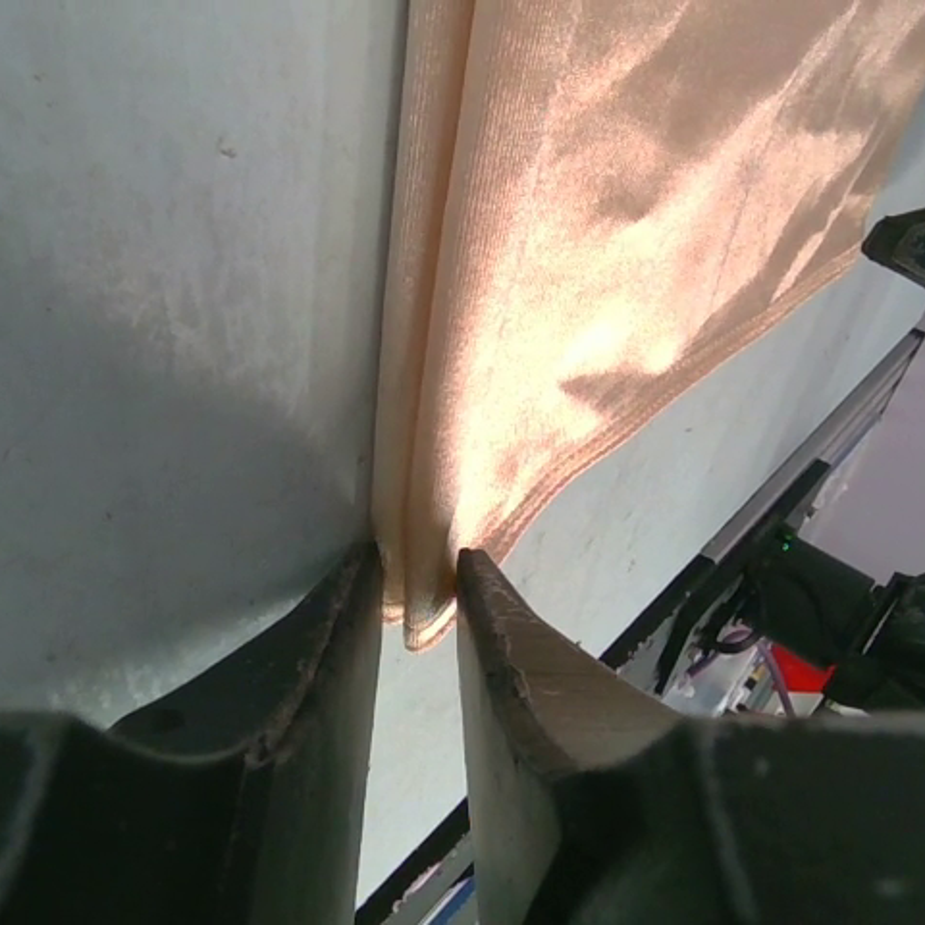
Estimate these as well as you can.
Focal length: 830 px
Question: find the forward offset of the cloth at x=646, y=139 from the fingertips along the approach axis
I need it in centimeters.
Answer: 5.9

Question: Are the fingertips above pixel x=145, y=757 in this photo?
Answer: yes

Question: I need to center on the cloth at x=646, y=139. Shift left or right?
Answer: right

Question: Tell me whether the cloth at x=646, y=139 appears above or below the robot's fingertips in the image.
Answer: above

